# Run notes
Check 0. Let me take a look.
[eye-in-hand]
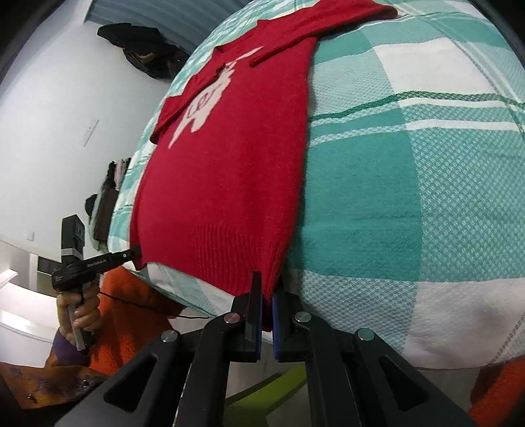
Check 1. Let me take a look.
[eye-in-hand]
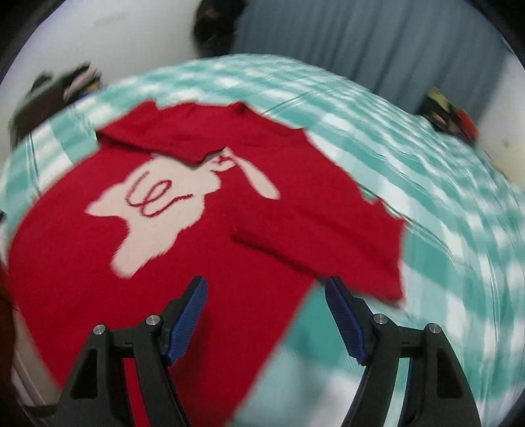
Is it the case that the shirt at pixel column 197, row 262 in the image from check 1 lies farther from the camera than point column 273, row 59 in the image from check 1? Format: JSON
{"estimate": false}
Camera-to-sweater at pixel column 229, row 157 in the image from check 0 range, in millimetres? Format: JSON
{"estimate_mm": 134}
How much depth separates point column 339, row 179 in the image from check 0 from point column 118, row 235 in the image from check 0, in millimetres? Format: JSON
{"estimate_mm": 286}
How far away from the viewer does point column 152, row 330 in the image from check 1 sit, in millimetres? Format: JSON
{"estimate_mm": 63}
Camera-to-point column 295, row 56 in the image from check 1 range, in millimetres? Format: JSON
{"estimate_mm": 1589}
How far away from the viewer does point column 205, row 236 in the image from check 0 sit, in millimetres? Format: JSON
{"estimate_mm": 137}
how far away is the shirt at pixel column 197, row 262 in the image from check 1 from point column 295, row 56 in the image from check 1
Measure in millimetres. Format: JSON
{"estimate_mm": 2362}
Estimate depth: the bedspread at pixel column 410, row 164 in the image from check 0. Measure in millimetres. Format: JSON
{"estimate_mm": 66}
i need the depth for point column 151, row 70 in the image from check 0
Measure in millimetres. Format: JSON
{"estimate_mm": 1550}
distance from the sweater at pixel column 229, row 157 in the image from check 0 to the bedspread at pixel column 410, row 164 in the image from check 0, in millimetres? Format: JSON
{"estimate_mm": 112}
